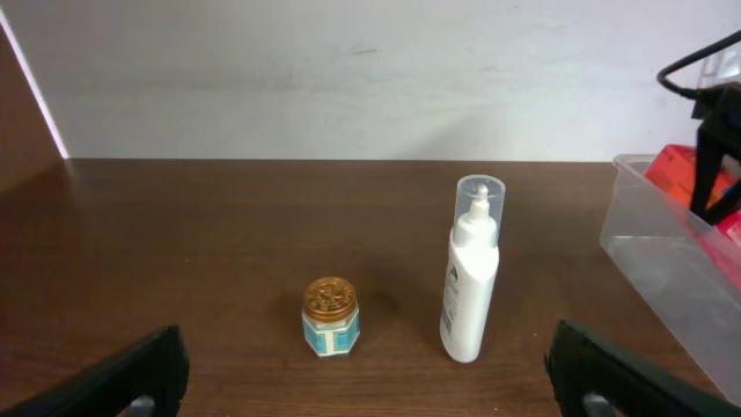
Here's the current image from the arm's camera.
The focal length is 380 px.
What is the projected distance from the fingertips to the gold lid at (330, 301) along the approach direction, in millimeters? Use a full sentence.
The remaining forward travel before the fingers are even with the gold lid at (330, 301) is 146 mm.

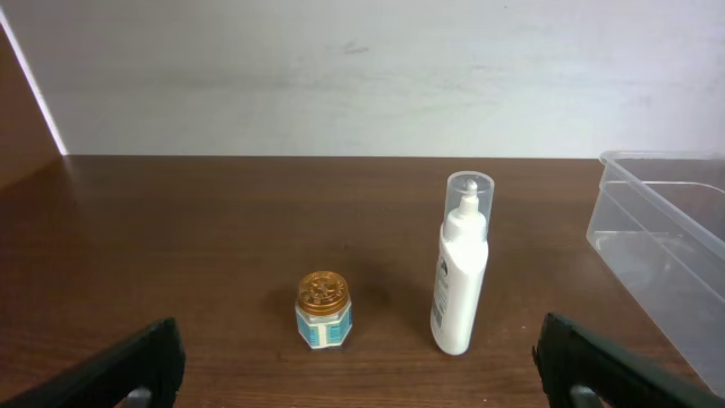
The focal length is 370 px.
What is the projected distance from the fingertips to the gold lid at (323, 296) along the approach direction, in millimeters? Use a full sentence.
The remaining forward travel before the fingers are even with the gold lid at (323, 296) is 145 mm.

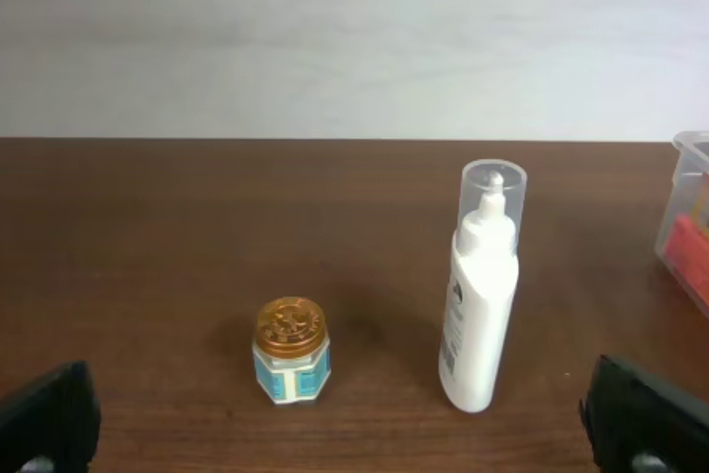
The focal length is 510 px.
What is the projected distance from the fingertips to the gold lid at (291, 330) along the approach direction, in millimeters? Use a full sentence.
The remaining forward travel before the fingers are even with the gold lid at (291, 330) is 146 mm.

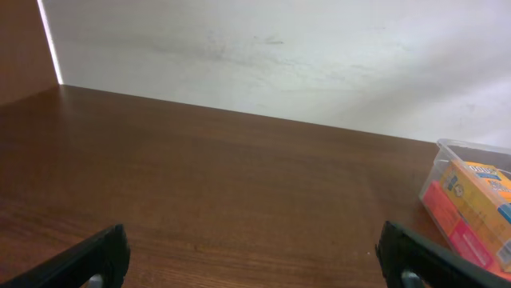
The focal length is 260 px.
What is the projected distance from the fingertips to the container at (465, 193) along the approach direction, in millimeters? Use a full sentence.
The remaining forward travel before the fingers are even with the container at (465, 193) is 194 mm.

